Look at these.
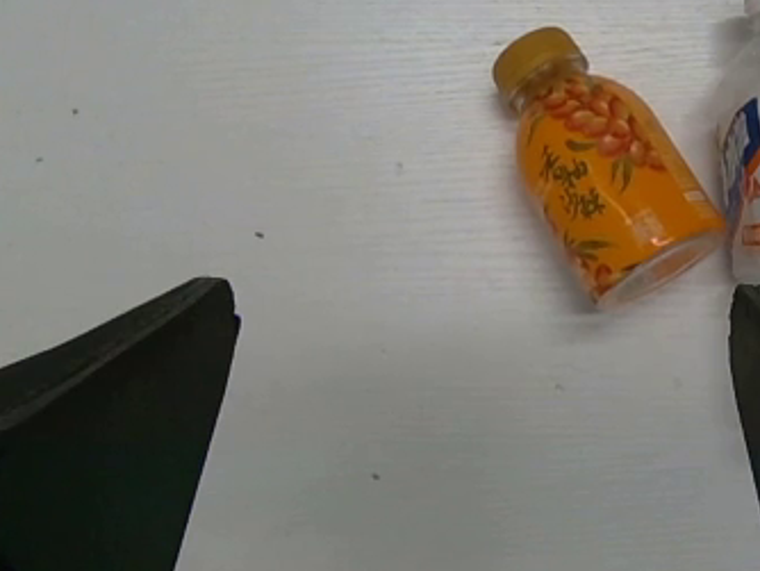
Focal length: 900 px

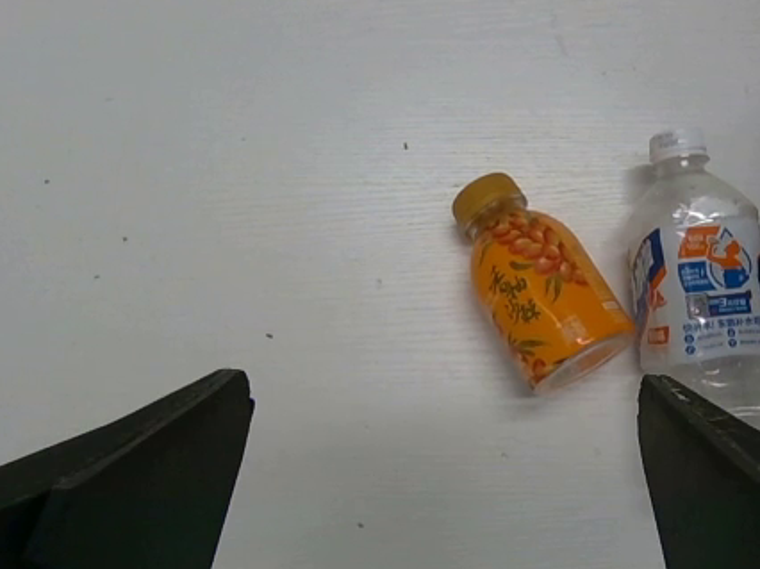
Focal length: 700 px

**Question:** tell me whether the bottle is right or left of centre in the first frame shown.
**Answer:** right

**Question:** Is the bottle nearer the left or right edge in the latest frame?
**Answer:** right

